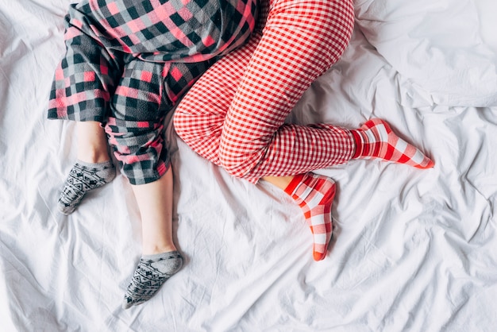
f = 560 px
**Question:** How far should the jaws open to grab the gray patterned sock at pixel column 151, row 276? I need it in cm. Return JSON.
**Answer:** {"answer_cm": 8.7}

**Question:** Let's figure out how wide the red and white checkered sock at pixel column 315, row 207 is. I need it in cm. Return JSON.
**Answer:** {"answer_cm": 8.4}

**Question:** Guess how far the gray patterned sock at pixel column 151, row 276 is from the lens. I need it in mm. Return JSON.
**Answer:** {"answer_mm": 1541}

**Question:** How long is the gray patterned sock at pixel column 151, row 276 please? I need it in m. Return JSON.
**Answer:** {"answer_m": 0.216}

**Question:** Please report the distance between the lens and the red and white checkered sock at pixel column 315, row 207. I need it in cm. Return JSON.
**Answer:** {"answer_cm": 154.3}

